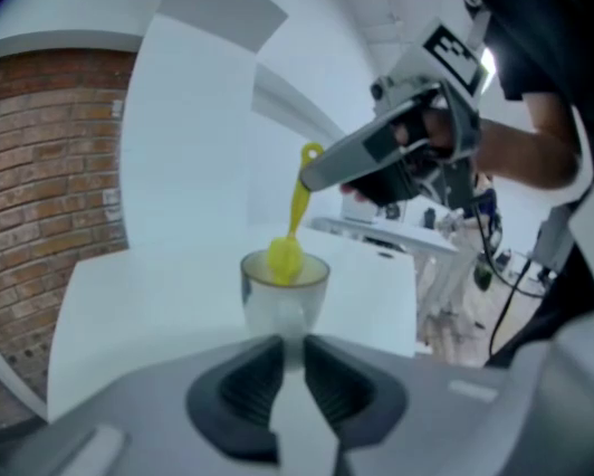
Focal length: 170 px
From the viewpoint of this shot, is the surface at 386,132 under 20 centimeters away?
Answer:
yes
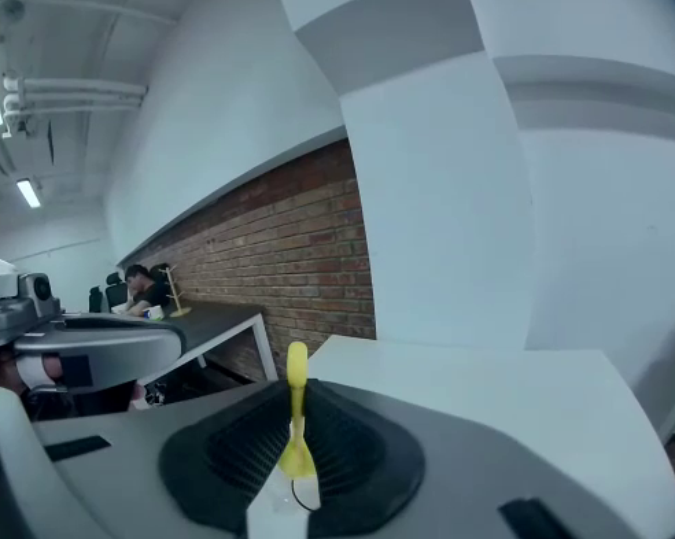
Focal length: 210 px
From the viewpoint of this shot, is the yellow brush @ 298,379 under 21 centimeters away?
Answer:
yes
